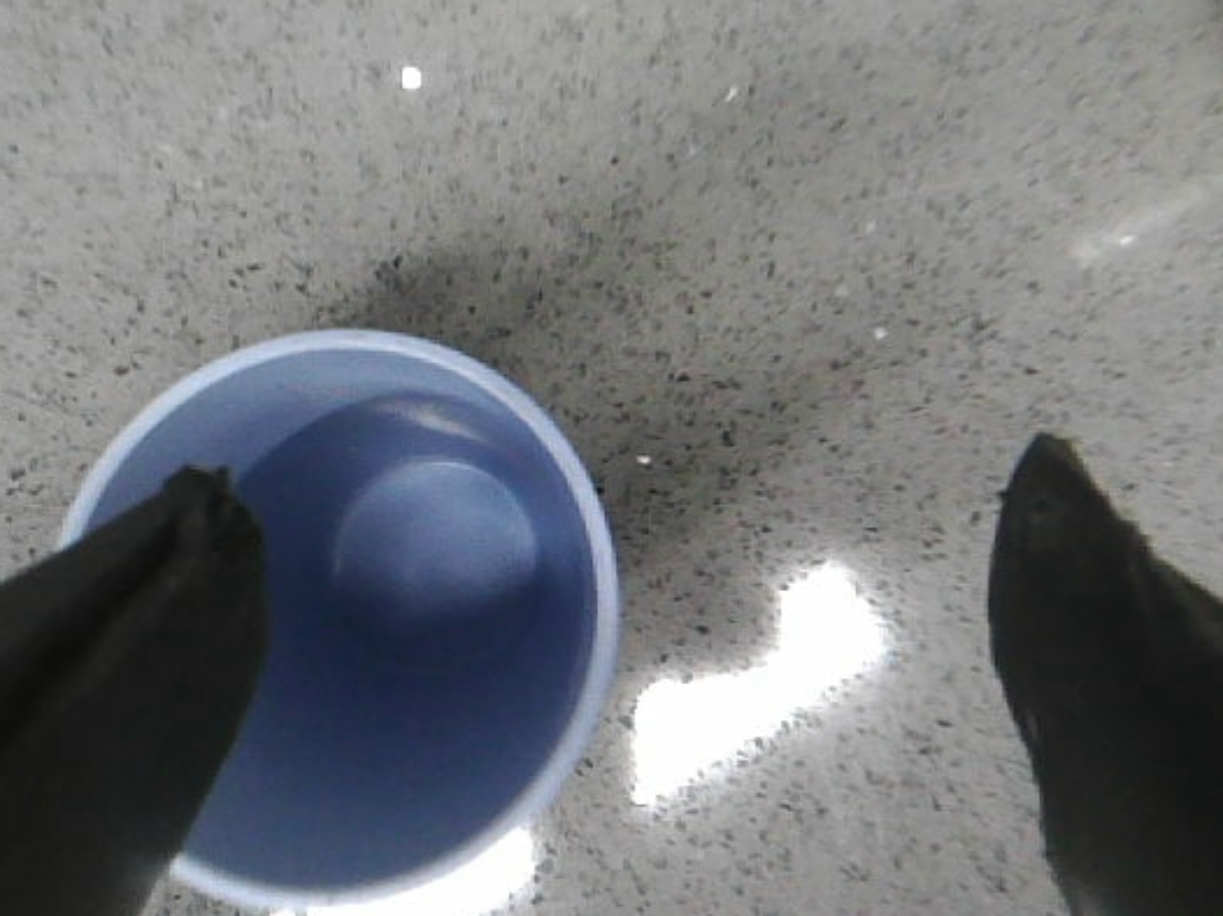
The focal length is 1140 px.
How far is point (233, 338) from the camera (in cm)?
27.2
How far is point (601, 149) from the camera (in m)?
0.28
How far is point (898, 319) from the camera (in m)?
0.28
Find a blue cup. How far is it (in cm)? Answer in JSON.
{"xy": [440, 552], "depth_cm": 26.6}
